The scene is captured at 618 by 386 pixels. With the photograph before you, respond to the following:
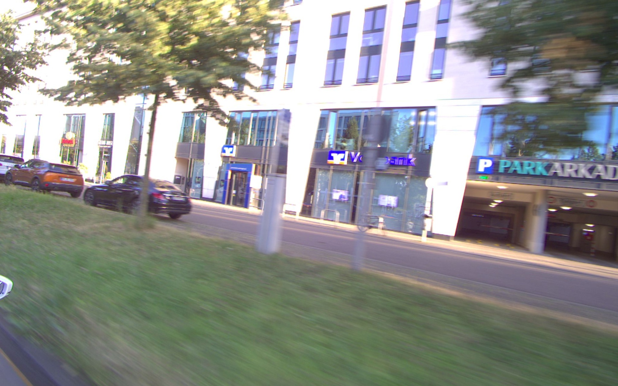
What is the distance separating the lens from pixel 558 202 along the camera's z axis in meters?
18.7

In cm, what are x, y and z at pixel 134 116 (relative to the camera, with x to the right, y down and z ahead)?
(-1681, -783, 3032)

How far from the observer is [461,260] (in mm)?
10811

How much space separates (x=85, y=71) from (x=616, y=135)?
7.73m

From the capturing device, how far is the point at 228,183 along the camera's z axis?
23.7m

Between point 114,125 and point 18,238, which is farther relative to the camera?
point 114,125

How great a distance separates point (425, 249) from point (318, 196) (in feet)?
31.5

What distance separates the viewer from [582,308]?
626 centimetres

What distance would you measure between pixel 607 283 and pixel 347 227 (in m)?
10.5

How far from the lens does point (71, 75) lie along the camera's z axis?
5568mm

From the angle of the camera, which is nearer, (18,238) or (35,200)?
(18,238)

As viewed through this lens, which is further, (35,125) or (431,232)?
(35,125)

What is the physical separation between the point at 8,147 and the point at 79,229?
49830mm

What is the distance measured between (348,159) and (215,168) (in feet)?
35.7

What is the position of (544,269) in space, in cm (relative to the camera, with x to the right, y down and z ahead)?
(805, 225, 1093)

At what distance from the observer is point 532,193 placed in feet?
60.4

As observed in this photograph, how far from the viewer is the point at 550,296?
281 inches

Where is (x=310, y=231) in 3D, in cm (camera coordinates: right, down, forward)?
(-2, 125, 1392)

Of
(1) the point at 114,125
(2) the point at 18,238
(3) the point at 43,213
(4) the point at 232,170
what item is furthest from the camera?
(1) the point at 114,125

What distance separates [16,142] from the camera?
41.5 meters

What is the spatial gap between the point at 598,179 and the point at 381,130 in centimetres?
1390

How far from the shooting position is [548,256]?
15.2 meters

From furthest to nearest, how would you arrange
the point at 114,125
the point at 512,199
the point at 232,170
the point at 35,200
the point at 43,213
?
the point at 114,125
the point at 232,170
the point at 512,199
the point at 35,200
the point at 43,213
